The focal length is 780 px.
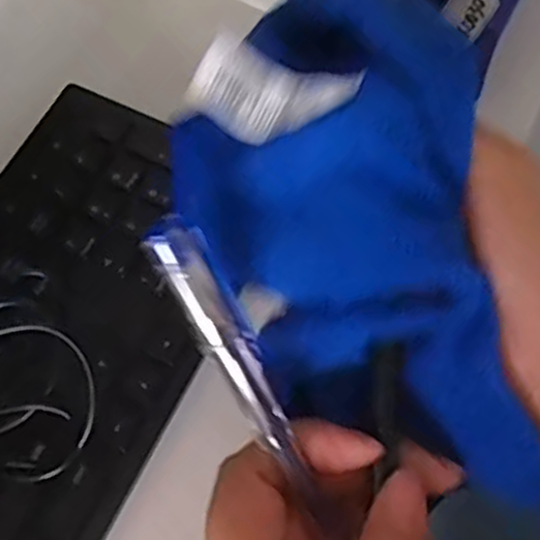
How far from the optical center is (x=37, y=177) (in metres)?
0.360

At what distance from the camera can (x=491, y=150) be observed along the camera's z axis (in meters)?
0.224

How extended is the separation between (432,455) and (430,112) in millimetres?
103

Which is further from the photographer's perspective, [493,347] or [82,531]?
[82,531]

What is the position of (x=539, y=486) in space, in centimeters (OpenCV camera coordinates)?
(8.2, 6.6, 24.3)

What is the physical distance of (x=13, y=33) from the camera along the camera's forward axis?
0.425 m

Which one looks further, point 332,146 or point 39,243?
point 39,243

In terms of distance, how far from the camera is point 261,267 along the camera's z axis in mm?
223

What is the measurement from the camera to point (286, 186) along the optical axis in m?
0.220

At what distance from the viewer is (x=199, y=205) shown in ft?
0.745

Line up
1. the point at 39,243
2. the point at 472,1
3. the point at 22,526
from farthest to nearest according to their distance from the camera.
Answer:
the point at 472,1 > the point at 39,243 > the point at 22,526

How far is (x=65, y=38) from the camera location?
424 mm

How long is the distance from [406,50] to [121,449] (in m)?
0.192

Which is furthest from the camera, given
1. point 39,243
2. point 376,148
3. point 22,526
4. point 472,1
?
point 472,1

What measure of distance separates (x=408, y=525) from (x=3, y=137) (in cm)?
28.5

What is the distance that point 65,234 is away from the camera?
1.133 ft

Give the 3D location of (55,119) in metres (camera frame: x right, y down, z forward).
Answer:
(-0.105, -0.074, 0.376)

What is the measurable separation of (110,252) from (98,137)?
0.062 m

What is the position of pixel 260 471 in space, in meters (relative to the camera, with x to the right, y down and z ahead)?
(-0.003, 0.056, 0.223)

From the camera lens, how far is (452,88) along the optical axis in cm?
21.9

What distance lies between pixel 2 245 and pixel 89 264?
0.040 meters

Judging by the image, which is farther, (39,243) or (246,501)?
(39,243)
